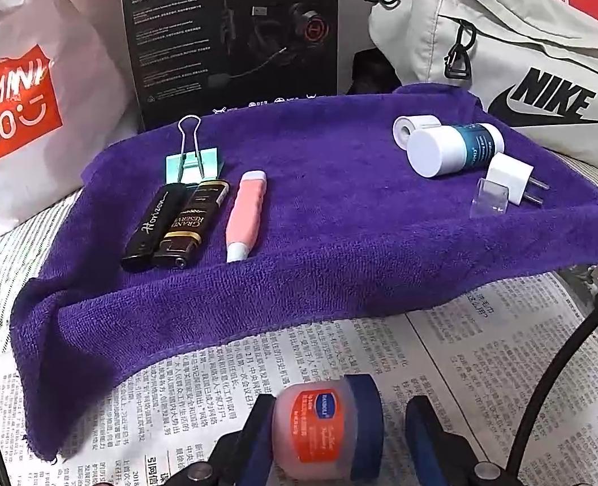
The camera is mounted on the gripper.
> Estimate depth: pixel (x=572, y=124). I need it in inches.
10.6 inches
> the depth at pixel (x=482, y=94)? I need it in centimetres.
29.4 centimetres
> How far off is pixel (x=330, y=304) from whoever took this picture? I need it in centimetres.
13.9 centimetres
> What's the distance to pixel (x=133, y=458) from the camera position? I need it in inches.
4.1 inches
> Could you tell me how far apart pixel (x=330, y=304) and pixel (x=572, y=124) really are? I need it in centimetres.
34.1 centimetres
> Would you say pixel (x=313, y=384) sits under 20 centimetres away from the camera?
yes
